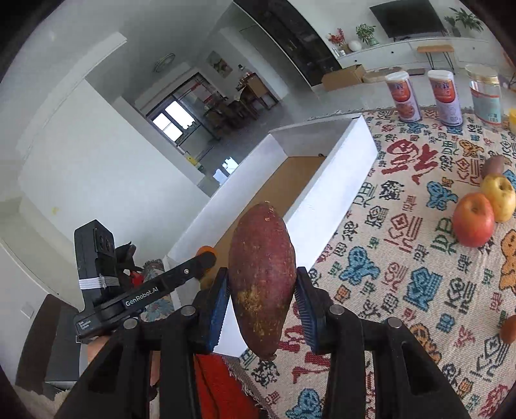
### What's the grasp width for the reddish sweet potato?
3.7 cm

### Which is closer to where the photo was taken from, the box @ (x=350, y=76) or the reddish sweet potato?
the reddish sweet potato

